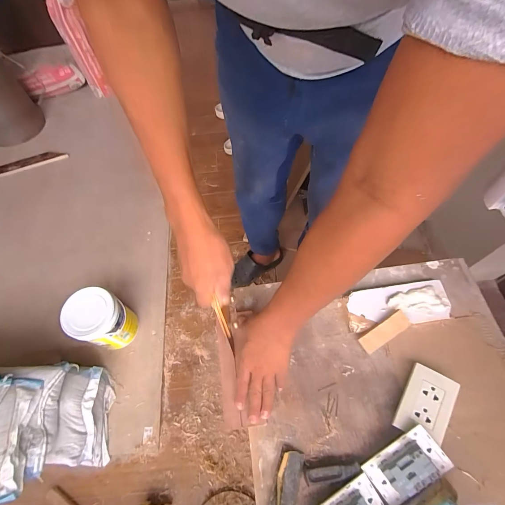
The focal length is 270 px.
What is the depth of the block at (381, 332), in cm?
51.3
